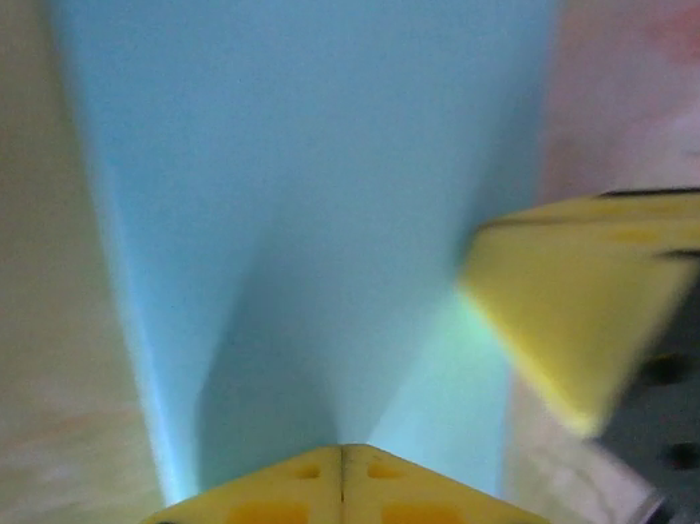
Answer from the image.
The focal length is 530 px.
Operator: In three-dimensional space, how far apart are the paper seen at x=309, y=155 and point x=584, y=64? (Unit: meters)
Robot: 0.09
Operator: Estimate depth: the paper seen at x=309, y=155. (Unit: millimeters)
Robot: 78
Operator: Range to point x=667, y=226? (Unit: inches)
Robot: 4
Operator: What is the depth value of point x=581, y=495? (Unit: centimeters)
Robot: 24
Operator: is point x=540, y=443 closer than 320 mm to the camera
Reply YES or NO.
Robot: YES
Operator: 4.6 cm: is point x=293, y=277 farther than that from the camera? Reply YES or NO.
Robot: YES
